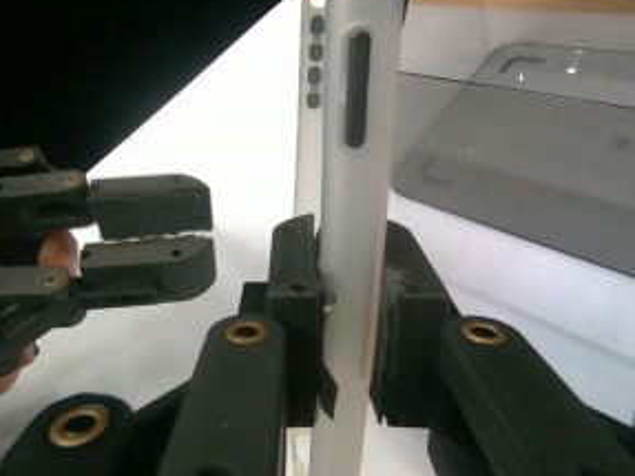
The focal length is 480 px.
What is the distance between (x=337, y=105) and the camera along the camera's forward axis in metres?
0.07

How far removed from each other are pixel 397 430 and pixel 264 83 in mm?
339

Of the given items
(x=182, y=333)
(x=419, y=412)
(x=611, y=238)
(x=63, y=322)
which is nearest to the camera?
(x=419, y=412)

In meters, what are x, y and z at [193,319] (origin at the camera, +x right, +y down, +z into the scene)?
(-0.079, 0.052, 0.300)

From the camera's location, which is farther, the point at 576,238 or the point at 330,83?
the point at 576,238

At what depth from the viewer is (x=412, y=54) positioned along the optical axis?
300mm

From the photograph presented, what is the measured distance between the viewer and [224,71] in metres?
0.49

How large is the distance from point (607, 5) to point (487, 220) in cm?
22.0

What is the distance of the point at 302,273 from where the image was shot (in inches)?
3.24

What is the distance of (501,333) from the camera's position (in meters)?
0.07

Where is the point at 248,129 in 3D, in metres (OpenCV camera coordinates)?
(-0.060, -0.094, 0.411)

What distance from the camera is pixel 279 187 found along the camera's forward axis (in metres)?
0.35

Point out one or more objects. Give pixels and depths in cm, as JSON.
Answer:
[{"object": "box", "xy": [598, 178], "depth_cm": 19.8}]

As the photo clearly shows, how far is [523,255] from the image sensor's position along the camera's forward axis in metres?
0.26

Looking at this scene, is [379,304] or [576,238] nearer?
[379,304]

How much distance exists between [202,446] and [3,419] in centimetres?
33.0

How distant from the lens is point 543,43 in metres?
0.36

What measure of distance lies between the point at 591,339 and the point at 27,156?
249mm
